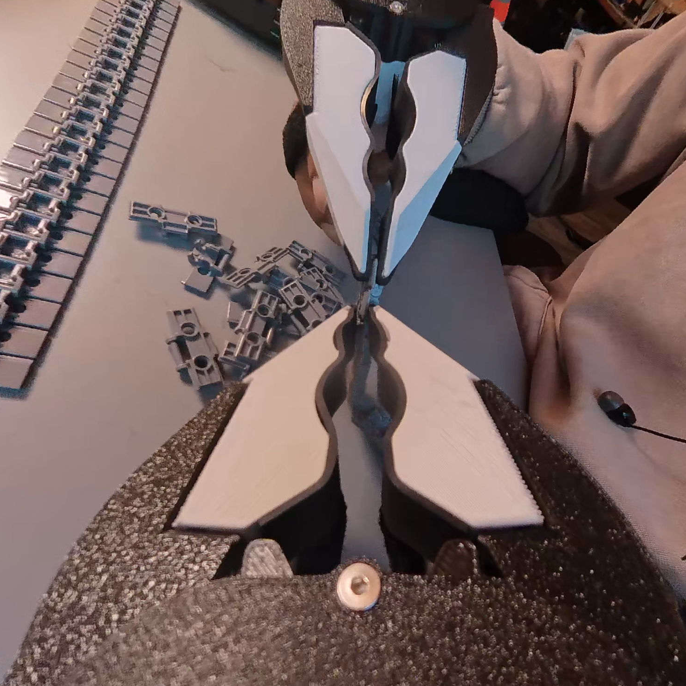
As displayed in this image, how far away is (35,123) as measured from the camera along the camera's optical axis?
0.19 m

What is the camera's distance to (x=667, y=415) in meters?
0.19

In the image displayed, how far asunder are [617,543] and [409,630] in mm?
39

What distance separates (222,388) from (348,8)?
16.6 centimetres

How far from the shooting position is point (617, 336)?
0.23 m

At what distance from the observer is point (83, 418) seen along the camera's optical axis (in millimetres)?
140

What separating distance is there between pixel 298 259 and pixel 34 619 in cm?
17.3

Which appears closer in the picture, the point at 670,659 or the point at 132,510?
the point at 670,659

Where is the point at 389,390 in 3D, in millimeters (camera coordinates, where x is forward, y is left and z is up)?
(105, -14, -14)

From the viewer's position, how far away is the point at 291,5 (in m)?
0.15

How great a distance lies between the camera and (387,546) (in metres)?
0.16

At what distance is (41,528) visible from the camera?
121 millimetres

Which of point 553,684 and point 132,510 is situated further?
point 132,510

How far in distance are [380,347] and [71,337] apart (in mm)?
118

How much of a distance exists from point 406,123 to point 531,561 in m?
0.16

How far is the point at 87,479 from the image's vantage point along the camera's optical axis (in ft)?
0.43

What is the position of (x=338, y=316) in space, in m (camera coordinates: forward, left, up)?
(0.125, 0.001, 0.009)

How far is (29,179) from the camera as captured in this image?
6.54 inches

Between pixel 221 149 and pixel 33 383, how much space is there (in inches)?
6.56

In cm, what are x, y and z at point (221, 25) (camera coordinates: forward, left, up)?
(29.8, 9.1, 24.2)

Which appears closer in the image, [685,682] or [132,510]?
[685,682]
